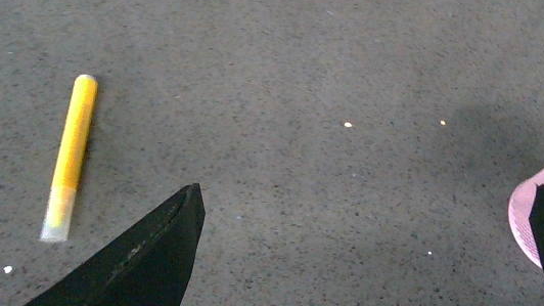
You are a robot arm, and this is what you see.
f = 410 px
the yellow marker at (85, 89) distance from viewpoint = 32.5 cm
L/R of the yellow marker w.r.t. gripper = left
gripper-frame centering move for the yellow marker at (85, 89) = left 20.3 cm; down 7.5 cm
